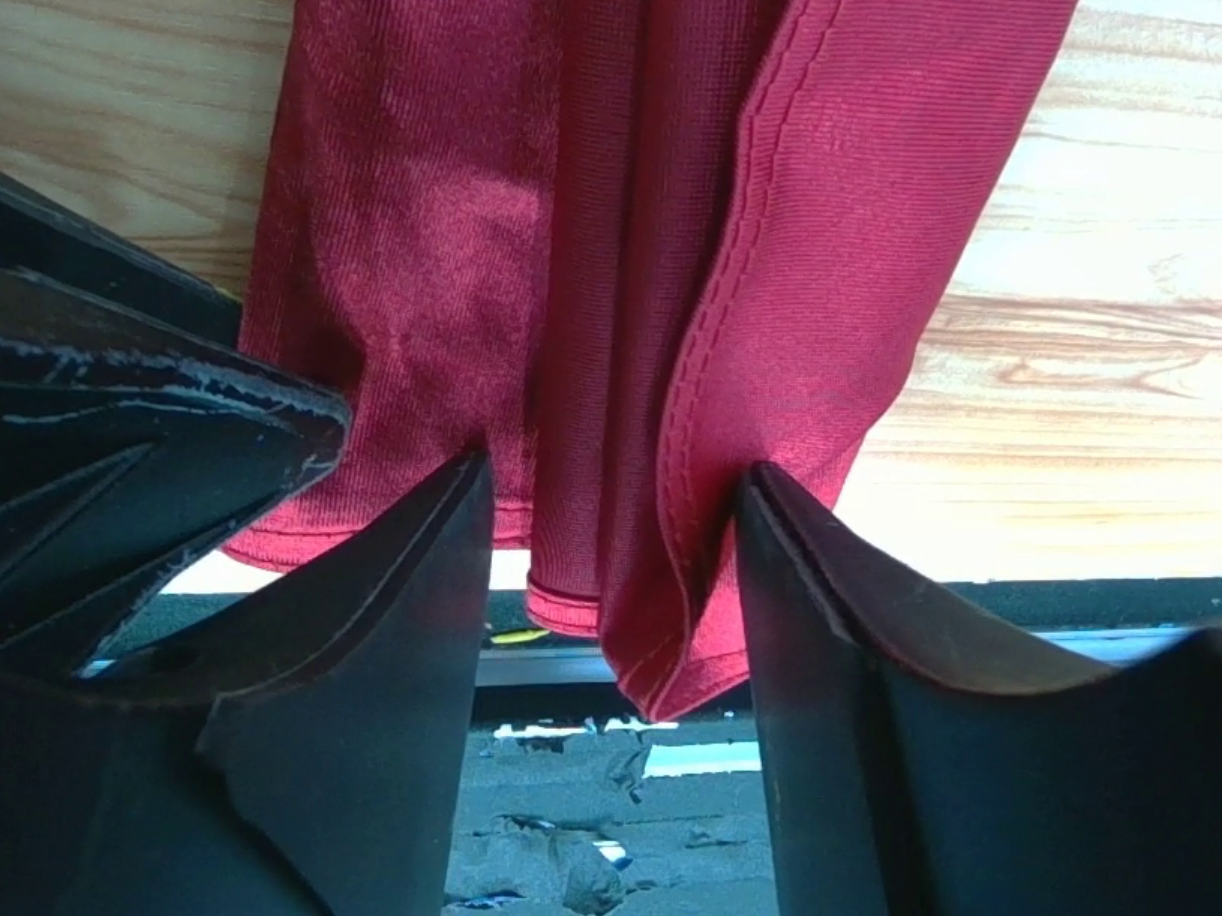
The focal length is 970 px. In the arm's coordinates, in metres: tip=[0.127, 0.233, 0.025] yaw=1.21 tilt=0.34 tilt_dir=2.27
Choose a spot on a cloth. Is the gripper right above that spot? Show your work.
Cloth: at (669, 56)
Going straight down, the gripper lands at: (610, 484)
Error right in the picture ≈ 0.006 m
Error up in the picture ≈ 0.066 m
Picture right, in the arm's axes = (cos(yaw), sin(yaw)) = (cos(1.21), sin(1.21)) = (0.353, 0.936)
Picture up, in the arm's axes = (-sin(yaw), cos(yaw)) = (-0.936, 0.353)
Move = error right * picture right + error up * picture up = 0.006 * (0.353, 0.936) + 0.066 * (-0.936, 0.353) = (-0.060, 0.029) m
Goal = tip + move = (0.127, 0.233) + (-0.060, 0.029) = (0.067, 0.262) m
Length of the move = sqrt((-0.060)^2 + 0.029^2) = 0.067 m
Lined up (within 0.02 m)? 0.067 >= 0.02, so no
